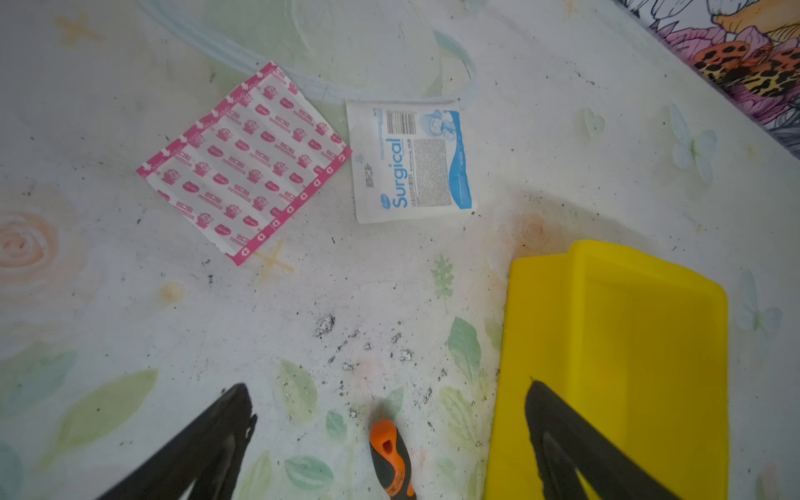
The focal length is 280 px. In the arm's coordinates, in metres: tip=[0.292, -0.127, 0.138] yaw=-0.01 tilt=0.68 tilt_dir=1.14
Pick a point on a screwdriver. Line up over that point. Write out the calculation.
Screwdriver: pixel (387, 446)
Going straight down, the gripper lands at: (336, 338)
Offset right in the picture ≈ 0.034 m
Offset up in the picture ≈ -0.068 m
Picture right, in the arm's axes = (cos(yaw), sin(yaw)) = (cos(-0.01), sin(-0.01)) = (1.000, -0.010)
Picture up, in the arm's axes = (-sin(yaw), cos(yaw)) = (0.010, 1.000)
Move = offset right × picture right + offset up × picture up = 0.034 × (1.000, -0.010) + (-0.068) × (0.010, 1.000) = (0.033, -0.068) m
Target = tip + move = (0.292, -0.127) + (0.033, -0.068) = (0.325, -0.195) m
Length of the move = √(0.033² + (-0.068)²) = 0.076 m
Already lined up (within 0.02 m)? 0.076 ≥ 0.02, so no
